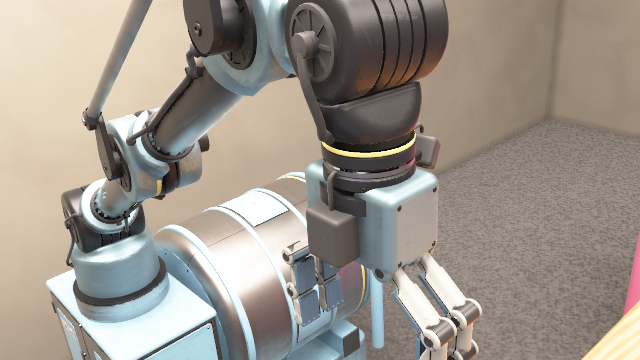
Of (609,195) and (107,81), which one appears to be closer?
(107,81)

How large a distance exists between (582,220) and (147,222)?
6.089ft

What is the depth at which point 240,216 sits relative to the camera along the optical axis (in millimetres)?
1485

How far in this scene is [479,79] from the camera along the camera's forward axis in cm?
321.2

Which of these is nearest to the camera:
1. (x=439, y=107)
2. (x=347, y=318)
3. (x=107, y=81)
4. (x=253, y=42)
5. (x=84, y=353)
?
(x=253, y=42)

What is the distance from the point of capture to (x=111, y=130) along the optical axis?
79.4 centimetres

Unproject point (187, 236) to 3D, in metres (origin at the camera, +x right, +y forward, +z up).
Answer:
(-0.306, 1.408, -0.131)

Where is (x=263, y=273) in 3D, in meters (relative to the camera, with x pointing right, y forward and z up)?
(-0.130, 1.398, -0.215)

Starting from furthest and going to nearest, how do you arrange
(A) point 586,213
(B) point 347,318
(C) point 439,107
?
1. (C) point 439,107
2. (A) point 586,213
3. (B) point 347,318

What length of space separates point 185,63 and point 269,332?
102.4 centimetres

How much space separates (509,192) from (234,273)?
1963 millimetres

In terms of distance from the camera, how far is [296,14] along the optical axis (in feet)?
1.180

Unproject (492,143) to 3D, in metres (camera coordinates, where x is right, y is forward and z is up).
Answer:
(0.988, 3.488, 0.209)

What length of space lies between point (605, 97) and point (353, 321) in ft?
7.448

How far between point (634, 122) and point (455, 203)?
1.330 meters

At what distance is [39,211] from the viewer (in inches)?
72.50

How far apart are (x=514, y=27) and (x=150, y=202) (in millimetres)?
2219

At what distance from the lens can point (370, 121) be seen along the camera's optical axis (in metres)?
0.373

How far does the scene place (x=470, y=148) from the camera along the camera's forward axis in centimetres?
334.8

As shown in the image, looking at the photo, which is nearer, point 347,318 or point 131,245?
point 131,245

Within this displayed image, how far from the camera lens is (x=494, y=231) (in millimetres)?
2658

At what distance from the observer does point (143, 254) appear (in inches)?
50.04

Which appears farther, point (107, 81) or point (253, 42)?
point (107, 81)
